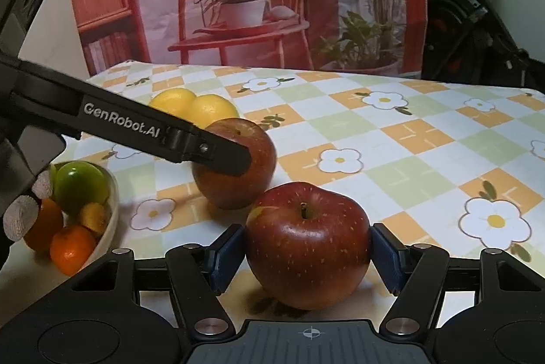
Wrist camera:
Trimming one side off the image so that the exercise bike @ <469, 45> stays in, which side goes, the right or left?
1. right 2. left
2
Measured horizontally, which side edge of the photo is a longer distance from the green fruit @ <79, 181>: left or right?
1. right 2. left
1
A time-of-flight sensor at the camera times light round trips. Which gives the shorter round trip: the exercise bike @ <469, 45> or the red apple @ <306, 234>?
1. the red apple 2. the exercise bike
1
For the slowest grab of the green fruit @ <79, 181>, should the gripper parked at the left or right edge of the picture be used?
1. right 2. left
1
If a vertical line is drawn on the image halfway between the exercise bike @ <469, 45> and the red apple @ <306, 234>, is the exercise bike @ <469, 45> to its left or right?
1. right 2. left
1
